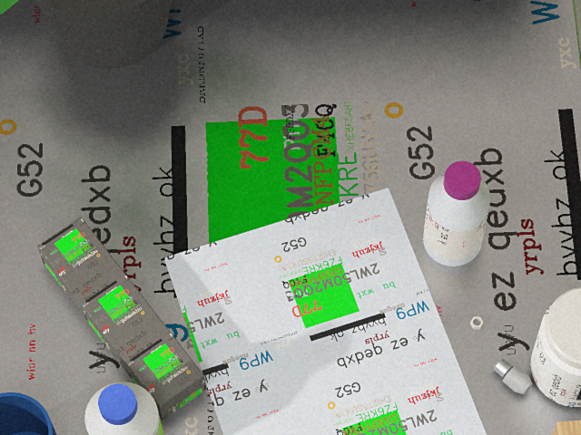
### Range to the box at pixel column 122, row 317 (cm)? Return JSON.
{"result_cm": 159}

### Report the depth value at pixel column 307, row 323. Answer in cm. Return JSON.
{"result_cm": 163}

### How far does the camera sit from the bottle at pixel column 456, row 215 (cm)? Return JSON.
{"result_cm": 156}

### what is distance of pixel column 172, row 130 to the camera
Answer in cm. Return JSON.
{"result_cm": 171}

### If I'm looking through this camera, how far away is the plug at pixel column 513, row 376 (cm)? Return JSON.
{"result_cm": 159}

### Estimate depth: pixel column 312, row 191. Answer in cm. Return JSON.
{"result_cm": 168}

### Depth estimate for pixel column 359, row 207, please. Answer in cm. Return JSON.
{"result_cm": 167}

